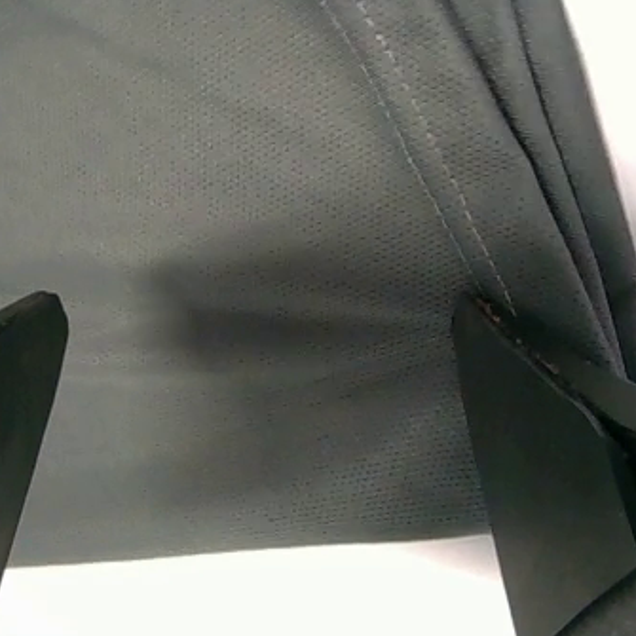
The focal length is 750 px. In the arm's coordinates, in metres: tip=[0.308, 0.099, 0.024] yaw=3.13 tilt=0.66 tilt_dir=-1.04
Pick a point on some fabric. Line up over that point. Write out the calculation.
Fabric: at (190, 50)
Spot straight below the gripper: (277, 297)
Error right in the image ≈ -0.018 m
Error up in the image ≈ 0.050 m
Image right, in the arm's axes = (cos(yaw), sin(yaw)) = (cos(3.13), sin(3.13)) = (-1.000, 0.012)
Image up, in the arm's axes = (-sin(yaw), cos(yaw)) = (-0.012, -1.000)
Move = error right · image right + error up · image up = -0.018 · (-1.000, 0.012) + 0.050 · (-0.012, -1.000) = (0.017, -0.050) m
New position = tip + move = (0.308, 0.099) + (0.017, -0.050) = (0.325, 0.049) m
Length of the move = √(0.017² + (-0.050)²) = 0.053 m
Already lined up (within 0.02 m)? 0.053 ≥ 0.02, so no
